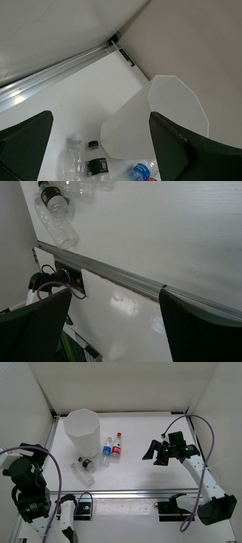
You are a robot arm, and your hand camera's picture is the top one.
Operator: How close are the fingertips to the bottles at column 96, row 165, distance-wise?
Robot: around 16.0 inches
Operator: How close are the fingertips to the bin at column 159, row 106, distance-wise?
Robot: around 16.7 inches
